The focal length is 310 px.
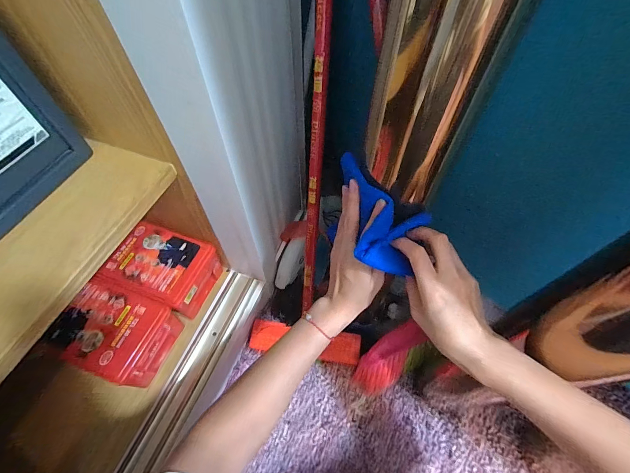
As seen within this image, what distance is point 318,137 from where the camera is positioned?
465 millimetres

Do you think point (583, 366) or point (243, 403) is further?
point (243, 403)

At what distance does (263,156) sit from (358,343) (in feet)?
1.417

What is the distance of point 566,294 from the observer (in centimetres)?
28.9

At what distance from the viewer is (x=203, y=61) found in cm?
28.1

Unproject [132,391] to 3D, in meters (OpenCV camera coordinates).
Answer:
(-0.326, 0.277, 0.545)

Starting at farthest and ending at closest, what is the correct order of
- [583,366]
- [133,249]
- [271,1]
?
[133,249] → [271,1] → [583,366]

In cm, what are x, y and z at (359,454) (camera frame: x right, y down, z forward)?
(8.6, 41.8, 58.6)

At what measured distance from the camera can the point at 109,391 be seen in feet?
1.732

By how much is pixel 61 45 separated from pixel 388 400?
74.9 centimetres

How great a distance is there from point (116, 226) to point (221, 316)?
31.5cm

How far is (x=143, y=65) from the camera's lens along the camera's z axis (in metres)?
0.311

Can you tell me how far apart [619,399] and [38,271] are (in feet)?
3.308

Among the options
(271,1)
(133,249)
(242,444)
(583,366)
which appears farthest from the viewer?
(133,249)

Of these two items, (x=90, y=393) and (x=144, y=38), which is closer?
(x=144, y=38)

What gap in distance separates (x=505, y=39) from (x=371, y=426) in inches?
25.68

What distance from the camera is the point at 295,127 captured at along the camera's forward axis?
22.43 inches

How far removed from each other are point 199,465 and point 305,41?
0.574m

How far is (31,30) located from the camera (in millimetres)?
312

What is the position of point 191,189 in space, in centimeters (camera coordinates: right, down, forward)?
(-18.7, -7.2, 46.3)

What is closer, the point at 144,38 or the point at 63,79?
the point at 144,38

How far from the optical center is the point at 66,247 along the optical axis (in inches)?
13.81

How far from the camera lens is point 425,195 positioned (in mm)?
348
